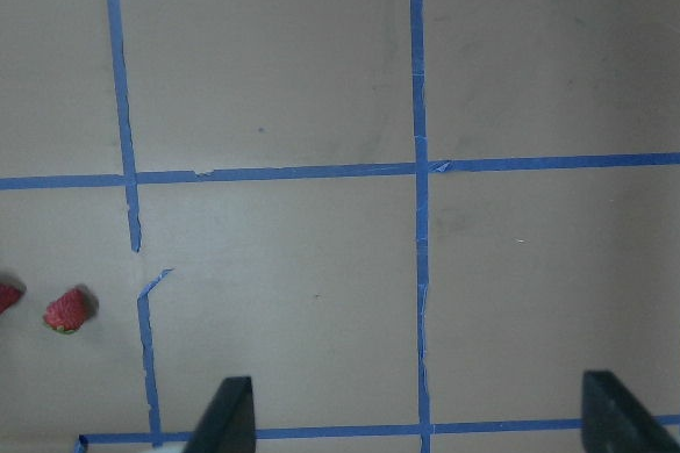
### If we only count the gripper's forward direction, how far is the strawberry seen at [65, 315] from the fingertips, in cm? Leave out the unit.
27.4

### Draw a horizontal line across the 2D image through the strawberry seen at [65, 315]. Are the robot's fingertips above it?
no

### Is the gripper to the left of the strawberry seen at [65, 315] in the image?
no

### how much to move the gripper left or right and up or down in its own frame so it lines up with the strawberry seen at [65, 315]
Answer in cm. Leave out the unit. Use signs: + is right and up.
-26.9, -7.3

